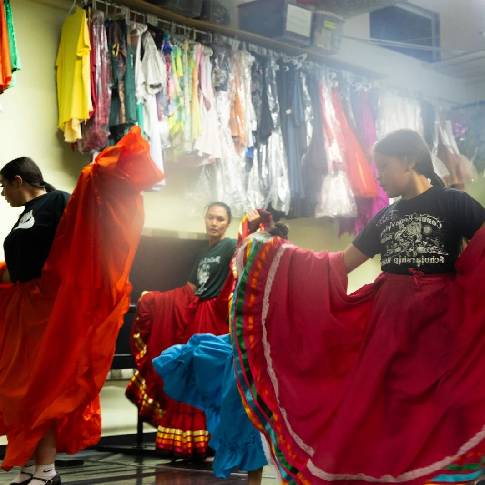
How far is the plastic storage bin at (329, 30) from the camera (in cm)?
661.3
